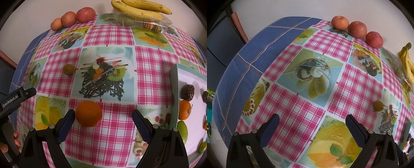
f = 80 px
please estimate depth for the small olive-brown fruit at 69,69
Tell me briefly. I'd say 14.8 centimeters.
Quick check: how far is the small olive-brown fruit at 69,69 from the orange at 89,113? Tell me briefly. Just about 10.0 centimeters.
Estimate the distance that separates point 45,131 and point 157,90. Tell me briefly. Roughly 17.6 centimeters.
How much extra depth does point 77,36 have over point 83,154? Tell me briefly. Depth difference is 8.8 centimeters.
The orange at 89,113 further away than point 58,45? Nope.
